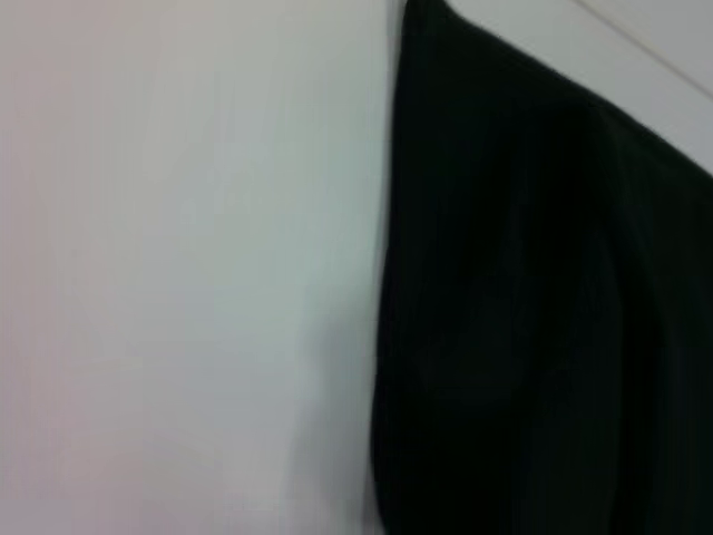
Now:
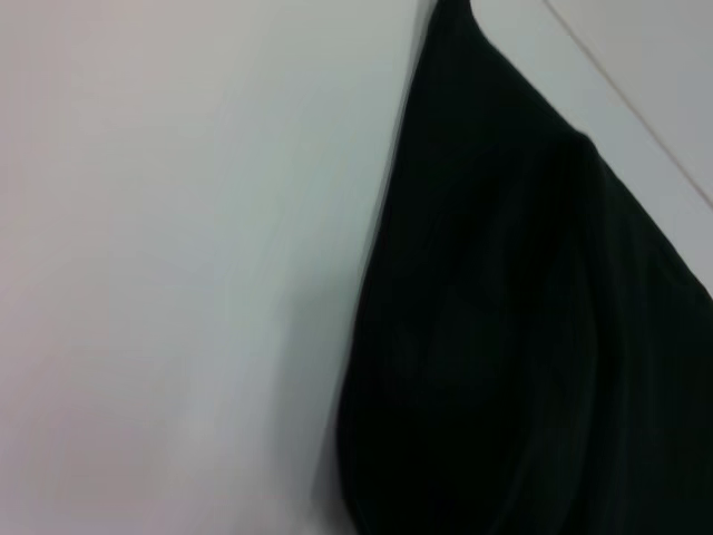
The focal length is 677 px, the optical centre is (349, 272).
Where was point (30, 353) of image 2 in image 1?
[57, 440]
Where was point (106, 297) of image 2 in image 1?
[120, 370]
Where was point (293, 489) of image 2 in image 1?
[340, 517]
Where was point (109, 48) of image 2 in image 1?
[81, 131]
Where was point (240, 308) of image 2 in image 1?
[255, 351]
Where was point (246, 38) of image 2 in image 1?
[215, 86]
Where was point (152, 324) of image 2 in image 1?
[169, 387]
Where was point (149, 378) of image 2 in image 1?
[176, 439]
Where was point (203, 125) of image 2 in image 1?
[186, 182]
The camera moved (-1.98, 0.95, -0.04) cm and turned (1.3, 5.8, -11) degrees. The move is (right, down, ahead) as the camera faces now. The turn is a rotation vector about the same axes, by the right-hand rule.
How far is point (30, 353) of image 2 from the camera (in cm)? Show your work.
Same point in image 1: (57, 440)
Lens distortion: small
Without the rotation = (57, 440) rotated by (-1.3, -5.8, 11) degrees = (-60, 397)
Shift in x = -60 - 30 = -90 px
Pixels from centre = -60 - 349 = -409 px
Depth = (focal length · move right - pixels from centre · move ahead) / shift = (677 · (-1.98) - (-409) · (-0.04)) / (-90) = (-1340.46 - 16.36) / (-90) = -1356.82 / (-90) = 15.1 cm
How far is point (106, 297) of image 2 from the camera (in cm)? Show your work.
Same point in image 1: (120, 370)
Lens distortion: small
Without the rotation = (120, 370) rotated by (-1.3, -5.8, 11) degrees = (23, 336)
Shift in x = 23 - 106 = -83 px
Pixels from centre = 23 - 349 = -326 px
Depth = (focal length · move right - pixels from centre · move ahead) / shift = (677 · (-1.98) - (-326) · (-0.04)) / (-83) = (-1340.46 - 13.04) / (-83) = -1353.5 / (-83) = 16.3 cm
